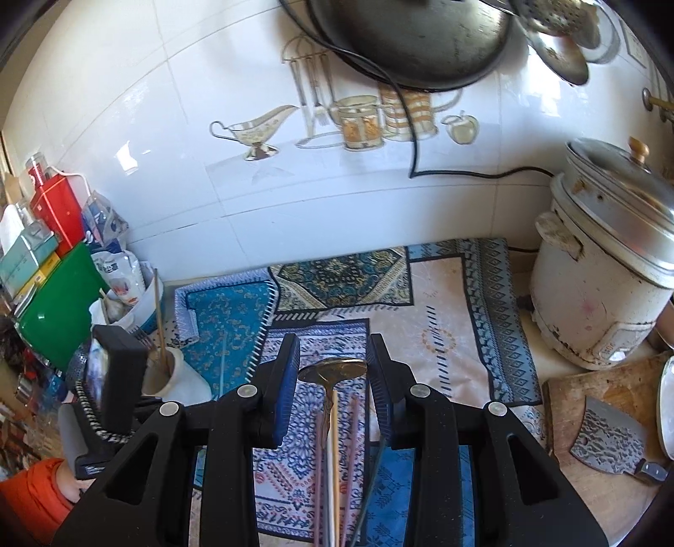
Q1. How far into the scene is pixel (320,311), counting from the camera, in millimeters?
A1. Roughly 437 millimeters from the viewpoint.

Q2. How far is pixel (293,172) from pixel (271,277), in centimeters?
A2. Close to 19.8 centimeters.

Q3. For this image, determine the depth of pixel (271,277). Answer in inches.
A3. Depth: 18.3 inches.

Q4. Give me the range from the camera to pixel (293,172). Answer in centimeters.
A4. Pixel (293,172) sits about 34.7 centimeters away.

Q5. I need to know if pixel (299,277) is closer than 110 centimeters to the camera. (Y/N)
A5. Y.

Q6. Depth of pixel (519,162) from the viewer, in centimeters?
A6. Roughly 27.9 centimeters from the viewpoint.

